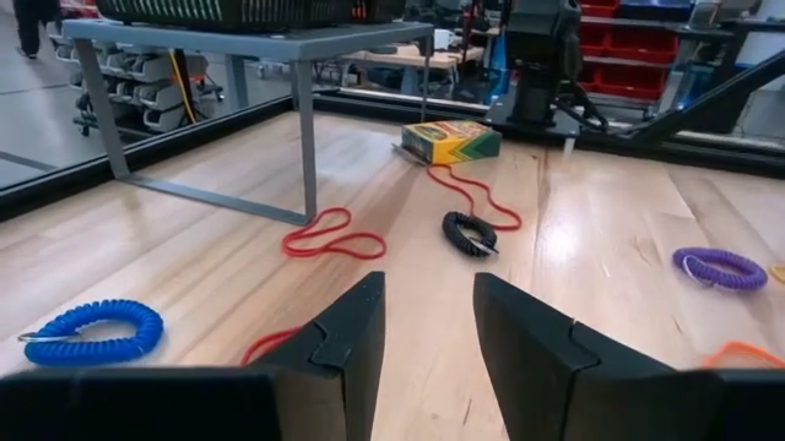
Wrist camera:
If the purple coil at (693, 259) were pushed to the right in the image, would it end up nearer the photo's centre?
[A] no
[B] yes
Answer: A
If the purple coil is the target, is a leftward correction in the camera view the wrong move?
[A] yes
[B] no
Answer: A
